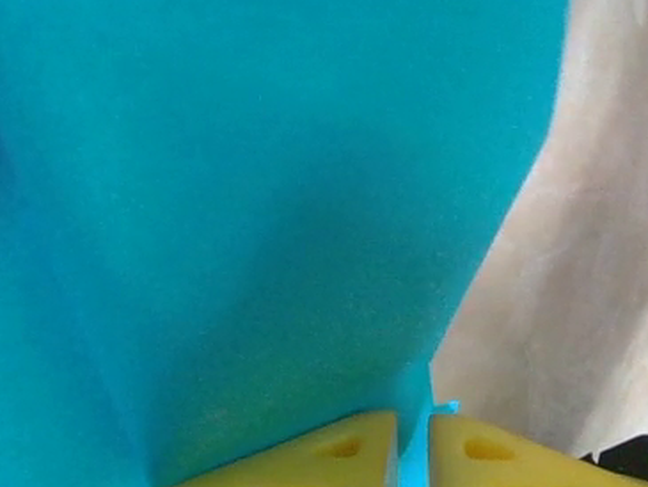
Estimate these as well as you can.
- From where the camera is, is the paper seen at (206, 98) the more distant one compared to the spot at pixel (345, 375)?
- no
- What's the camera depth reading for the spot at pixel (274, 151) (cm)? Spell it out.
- seven centimetres
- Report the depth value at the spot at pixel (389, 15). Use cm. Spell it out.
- seven centimetres
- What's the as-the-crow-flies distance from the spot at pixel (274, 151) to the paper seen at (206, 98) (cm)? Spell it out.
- one centimetre
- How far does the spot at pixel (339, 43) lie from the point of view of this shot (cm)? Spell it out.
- seven centimetres
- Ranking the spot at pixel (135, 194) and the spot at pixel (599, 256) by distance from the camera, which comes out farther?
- the spot at pixel (599, 256)
